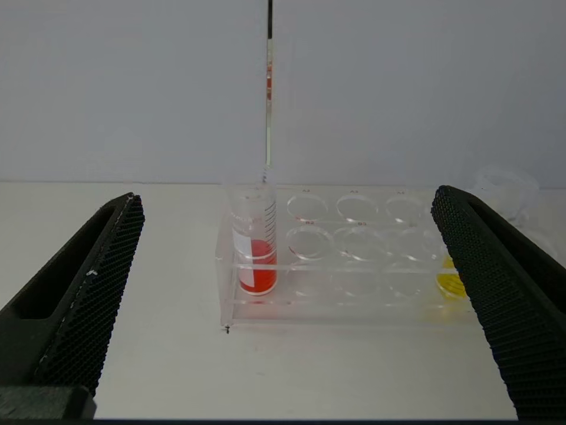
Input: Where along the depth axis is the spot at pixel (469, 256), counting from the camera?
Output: Looks like 107 mm.
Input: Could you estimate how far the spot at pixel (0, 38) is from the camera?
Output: Close to 313 mm.
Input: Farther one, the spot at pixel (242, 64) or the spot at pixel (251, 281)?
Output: The spot at pixel (242, 64) is deeper.
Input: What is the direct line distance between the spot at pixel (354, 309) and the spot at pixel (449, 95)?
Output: The distance is about 217 mm.
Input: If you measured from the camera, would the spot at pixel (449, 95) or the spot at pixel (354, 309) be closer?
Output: I'd say the spot at pixel (354, 309).
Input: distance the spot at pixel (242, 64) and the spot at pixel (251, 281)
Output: I'd say 191 mm.
